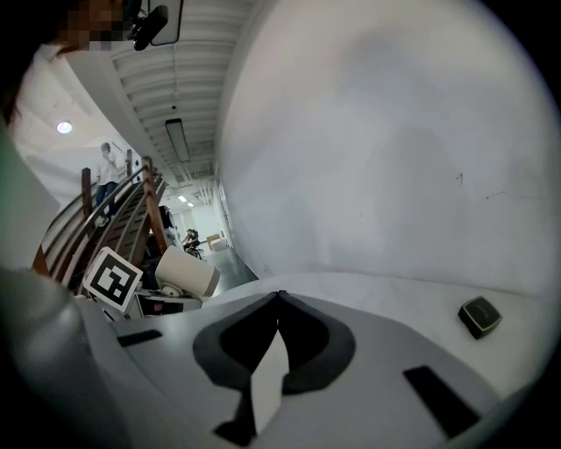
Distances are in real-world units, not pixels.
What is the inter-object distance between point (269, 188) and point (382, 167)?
0.597 m

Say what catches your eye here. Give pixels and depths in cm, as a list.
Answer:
- dryer (188, 274): 20.5 cm

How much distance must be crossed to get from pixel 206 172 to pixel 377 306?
13.299ft

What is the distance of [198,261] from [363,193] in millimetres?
414

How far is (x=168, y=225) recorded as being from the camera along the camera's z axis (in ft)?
8.561

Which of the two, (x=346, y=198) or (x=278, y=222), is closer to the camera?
(x=346, y=198)

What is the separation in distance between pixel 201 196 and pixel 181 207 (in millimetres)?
964

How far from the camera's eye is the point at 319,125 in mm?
350

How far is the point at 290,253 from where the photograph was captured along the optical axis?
2.412 ft

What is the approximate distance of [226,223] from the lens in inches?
120.31

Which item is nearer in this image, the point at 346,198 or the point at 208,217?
the point at 346,198

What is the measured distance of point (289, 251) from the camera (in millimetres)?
742

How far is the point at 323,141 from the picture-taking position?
0.361m

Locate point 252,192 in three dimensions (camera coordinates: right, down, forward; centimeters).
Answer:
(-22.4, -26.4, 102.6)

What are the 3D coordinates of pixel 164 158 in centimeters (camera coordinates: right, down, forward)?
(-236.5, -137.8, 201.5)

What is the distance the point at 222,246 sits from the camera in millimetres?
4543

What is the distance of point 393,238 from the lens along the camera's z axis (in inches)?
10.33
